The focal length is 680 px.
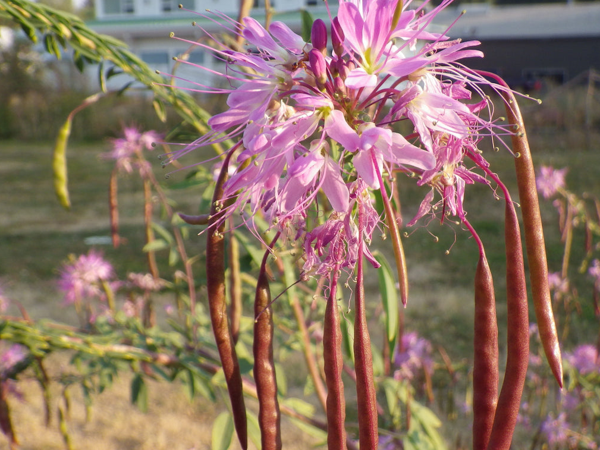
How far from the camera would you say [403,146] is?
47 centimetres

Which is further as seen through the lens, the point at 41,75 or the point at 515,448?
the point at 41,75

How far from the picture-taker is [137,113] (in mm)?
13182

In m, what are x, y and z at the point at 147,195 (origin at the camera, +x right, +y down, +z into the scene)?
(-0.34, -0.07, 1.55)

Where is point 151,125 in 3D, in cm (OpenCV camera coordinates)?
(-260, -173, 1214)

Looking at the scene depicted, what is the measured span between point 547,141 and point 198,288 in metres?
9.14

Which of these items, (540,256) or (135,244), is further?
(135,244)

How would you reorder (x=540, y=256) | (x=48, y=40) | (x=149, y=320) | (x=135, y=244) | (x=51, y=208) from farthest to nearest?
(x=51, y=208) → (x=135, y=244) → (x=149, y=320) → (x=48, y=40) → (x=540, y=256)

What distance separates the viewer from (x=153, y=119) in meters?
12.4

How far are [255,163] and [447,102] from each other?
5.8 inches

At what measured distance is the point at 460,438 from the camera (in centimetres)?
227

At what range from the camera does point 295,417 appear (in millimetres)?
1223

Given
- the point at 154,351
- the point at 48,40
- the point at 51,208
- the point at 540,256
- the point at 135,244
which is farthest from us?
the point at 51,208

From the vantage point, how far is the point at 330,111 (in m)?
0.48

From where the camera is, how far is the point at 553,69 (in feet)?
62.1

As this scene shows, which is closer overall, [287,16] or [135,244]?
[135,244]

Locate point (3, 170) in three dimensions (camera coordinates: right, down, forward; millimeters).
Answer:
(-4379, -790, 10341)

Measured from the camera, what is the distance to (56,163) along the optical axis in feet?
4.02

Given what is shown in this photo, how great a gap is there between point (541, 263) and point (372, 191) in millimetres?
160

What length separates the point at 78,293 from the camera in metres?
2.27

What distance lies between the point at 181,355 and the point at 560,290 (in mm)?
1340

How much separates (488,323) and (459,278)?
439 cm

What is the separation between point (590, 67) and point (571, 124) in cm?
892
